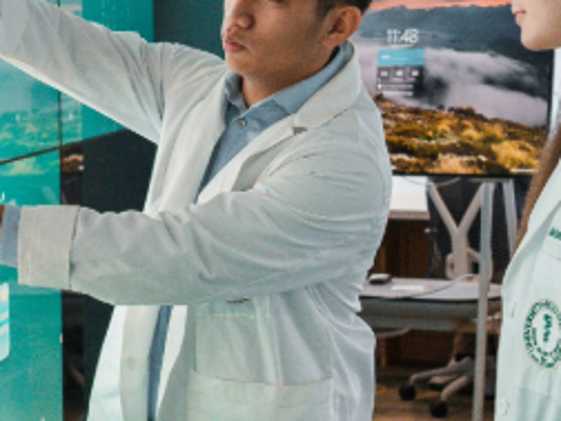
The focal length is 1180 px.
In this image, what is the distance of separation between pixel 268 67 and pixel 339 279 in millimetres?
310

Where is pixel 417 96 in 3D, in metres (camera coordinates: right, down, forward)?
(0.50, -0.41, 4.27)

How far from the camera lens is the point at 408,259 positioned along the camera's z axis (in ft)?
21.6

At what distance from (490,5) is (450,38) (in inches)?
7.3

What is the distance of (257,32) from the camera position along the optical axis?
1.61 m

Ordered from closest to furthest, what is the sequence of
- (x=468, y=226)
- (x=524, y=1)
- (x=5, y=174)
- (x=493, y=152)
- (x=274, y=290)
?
(x=524, y=1), (x=274, y=290), (x=5, y=174), (x=493, y=152), (x=468, y=226)

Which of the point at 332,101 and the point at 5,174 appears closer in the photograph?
the point at 332,101

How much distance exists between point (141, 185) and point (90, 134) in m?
0.33

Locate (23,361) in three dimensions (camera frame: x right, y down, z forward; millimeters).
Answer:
(-550, 324, 2510)

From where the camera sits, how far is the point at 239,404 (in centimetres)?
156

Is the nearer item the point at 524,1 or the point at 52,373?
the point at 524,1

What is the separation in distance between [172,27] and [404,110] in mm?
1446

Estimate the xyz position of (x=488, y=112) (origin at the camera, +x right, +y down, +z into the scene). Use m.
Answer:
(0.74, -0.35, 4.22)

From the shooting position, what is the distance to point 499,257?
5876 mm

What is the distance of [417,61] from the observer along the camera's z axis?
4271 millimetres

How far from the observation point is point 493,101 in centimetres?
422

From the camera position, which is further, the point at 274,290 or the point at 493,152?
the point at 493,152

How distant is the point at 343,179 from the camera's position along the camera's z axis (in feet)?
5.05

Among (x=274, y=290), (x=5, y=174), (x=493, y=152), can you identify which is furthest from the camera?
(x=493, y=152)

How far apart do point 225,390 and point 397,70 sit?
288cm

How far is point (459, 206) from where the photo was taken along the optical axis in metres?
5.90

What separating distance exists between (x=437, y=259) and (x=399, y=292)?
1.01m

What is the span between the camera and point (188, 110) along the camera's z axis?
1743mm
